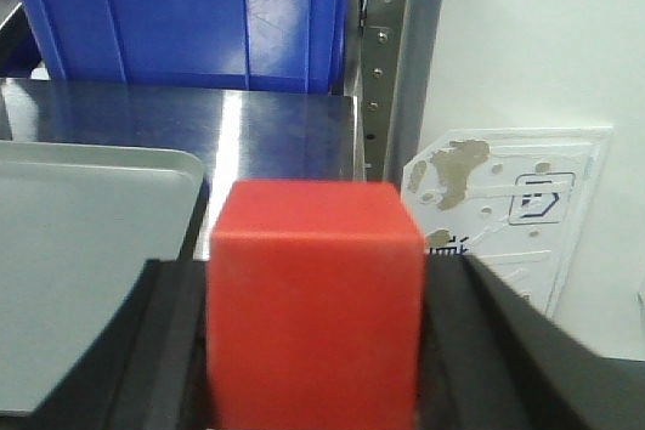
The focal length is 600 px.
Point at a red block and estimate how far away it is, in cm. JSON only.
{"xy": [317, 261], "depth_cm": 9.0}
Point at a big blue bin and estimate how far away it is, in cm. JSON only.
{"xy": [239, 4], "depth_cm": 58.2}
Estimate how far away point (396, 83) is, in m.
0.793
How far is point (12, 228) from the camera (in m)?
0.434
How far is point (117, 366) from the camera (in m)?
0.080
